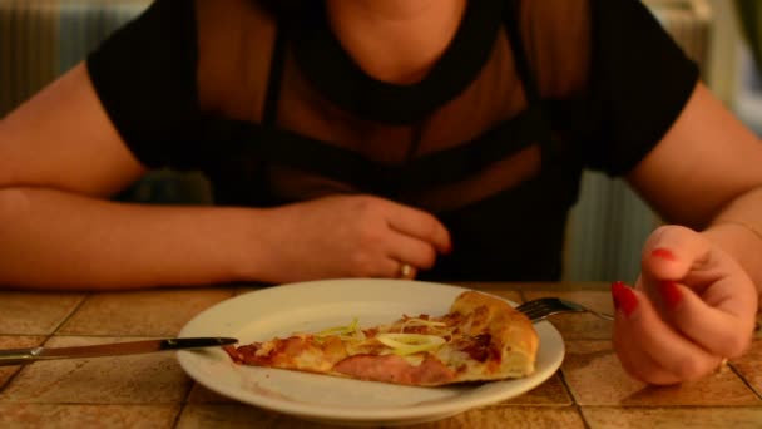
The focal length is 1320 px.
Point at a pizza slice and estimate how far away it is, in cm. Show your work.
Position in the image: (411, 346)
Endpoints: (231, 356), (537, 339)
Apparent size = √((537 − 231)² + (356 − 339)²) = 306 px
True size ≈ 18.9 cm
Distance from the camera = focal length × true size ÷ apparent size = 1320 × 18.9 ÷ 306 = 81.5 cm
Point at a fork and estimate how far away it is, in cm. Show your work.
Position in the image: (555, 307)
Endpoints: (516, 307), (613, 316)
Apparent size = √((613 − 516)² + (316 − 307)²) = 97 px
True size ≈ 6.5 cm
Distance from the camera = focal length × true size ÷ apparent size = 1320 × 6.5 ÷ 97 = 88.5 cm
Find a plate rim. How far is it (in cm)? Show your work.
Position in the image: (361, 410)
Endpoints: (177, 354), (553, 373)
Apparent size = √((553 − 177)² + (373 − 354)²) = 376 px
True size ≈ 20.6 cm
Distance from the camera = focal length × true size ÷ apparent size = 1320 × 20.6 ÷ 376 = 72.3 cm
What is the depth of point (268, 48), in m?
1.162
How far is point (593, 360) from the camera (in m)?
0.867
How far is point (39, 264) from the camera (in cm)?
103.6
